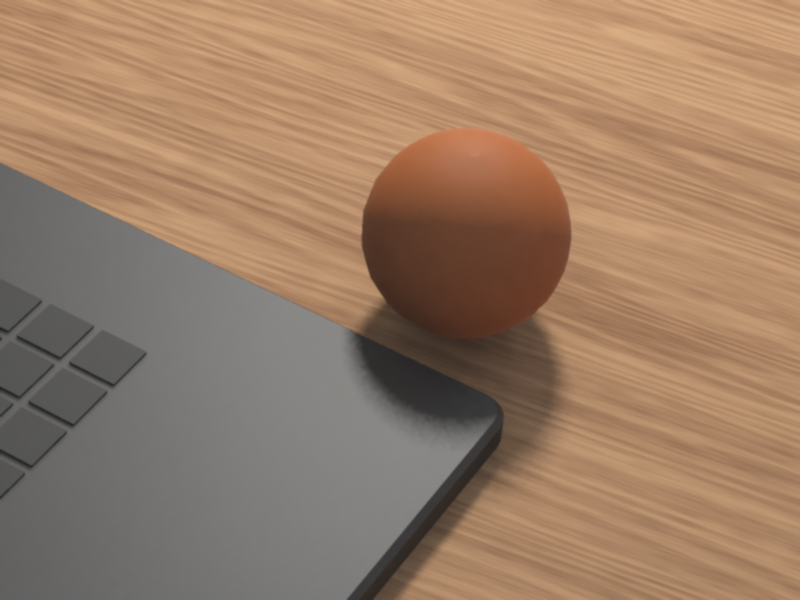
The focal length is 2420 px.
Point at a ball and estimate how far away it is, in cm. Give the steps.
Pixel: (466, 233)
Endpoints: (372, 280), (559, 186)
Apparent span = √((559 - 372)² + (280 - 186)²) = 209 px
Physical span ≈ 6.2 cm
Distance = focal length · physical span / apparent span = 2420 · 6.2 / 209 = 71.8 cm
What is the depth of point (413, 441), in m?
0.686
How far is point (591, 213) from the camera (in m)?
0.779
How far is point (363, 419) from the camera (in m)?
0.691
